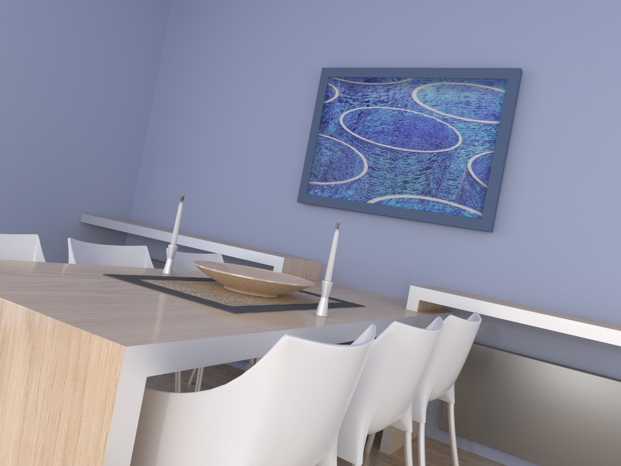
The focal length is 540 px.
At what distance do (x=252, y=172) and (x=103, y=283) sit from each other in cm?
221

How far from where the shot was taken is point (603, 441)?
2.55 meters

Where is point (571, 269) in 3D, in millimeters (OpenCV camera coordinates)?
(1339, 185, 2759)

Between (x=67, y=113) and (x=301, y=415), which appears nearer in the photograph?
(x=301, y=415)

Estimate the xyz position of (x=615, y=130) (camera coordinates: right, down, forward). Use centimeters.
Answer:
(154, -52, 272)

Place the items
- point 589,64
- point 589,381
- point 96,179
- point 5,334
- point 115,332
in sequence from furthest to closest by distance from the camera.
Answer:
point 96,179 > point 589,64 > point 589,381 > point 5,334 > point 115,332

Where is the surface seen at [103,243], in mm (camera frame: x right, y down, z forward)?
(-1618, 83, 4202)

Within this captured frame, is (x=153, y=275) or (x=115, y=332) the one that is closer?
(x=115, y=332)

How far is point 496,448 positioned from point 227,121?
9.11 feet

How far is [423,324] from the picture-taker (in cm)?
259

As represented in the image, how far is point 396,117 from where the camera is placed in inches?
128

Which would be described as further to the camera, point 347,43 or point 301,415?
point 347,43

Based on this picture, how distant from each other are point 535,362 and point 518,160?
1074 millimetres

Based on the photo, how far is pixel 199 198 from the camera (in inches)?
159

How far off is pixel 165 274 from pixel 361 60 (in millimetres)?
2013

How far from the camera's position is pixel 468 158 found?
301 centimetres

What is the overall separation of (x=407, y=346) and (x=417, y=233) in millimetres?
1659

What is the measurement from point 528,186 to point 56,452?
2.58 m

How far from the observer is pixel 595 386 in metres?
2.59

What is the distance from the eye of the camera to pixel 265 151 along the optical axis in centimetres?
379

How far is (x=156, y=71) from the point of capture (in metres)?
4.39

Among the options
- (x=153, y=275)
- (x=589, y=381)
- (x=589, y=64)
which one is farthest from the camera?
(x=589, y=64)

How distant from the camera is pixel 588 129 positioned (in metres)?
2.78
